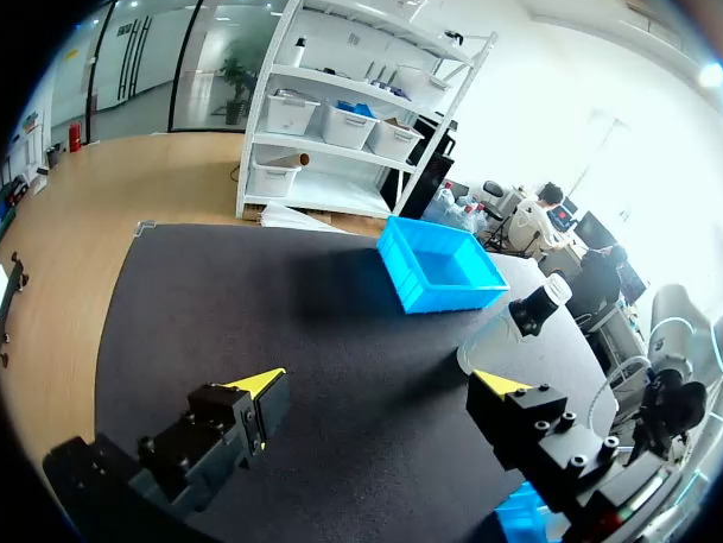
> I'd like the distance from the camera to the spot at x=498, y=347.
301 mm.
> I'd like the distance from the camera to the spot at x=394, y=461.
220 mm.
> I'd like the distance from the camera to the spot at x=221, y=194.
1640 mm.
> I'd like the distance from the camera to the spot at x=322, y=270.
394 mm.
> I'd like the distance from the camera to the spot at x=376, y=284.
417 mm.
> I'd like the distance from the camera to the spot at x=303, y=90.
1329 mm.
